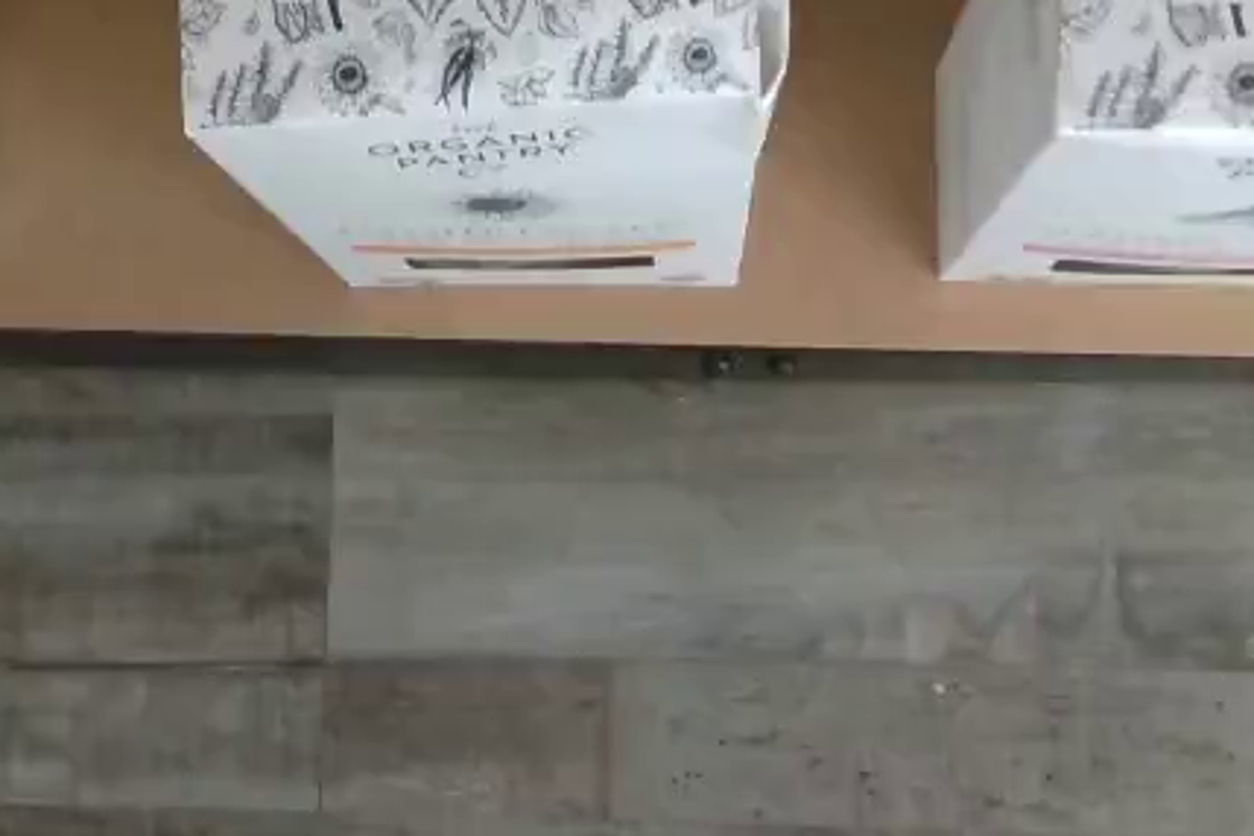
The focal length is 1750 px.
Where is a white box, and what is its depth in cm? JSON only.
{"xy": [486, 59], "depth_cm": 35.5}
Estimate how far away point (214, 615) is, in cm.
60.7
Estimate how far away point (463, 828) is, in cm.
58.9
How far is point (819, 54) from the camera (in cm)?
53.7
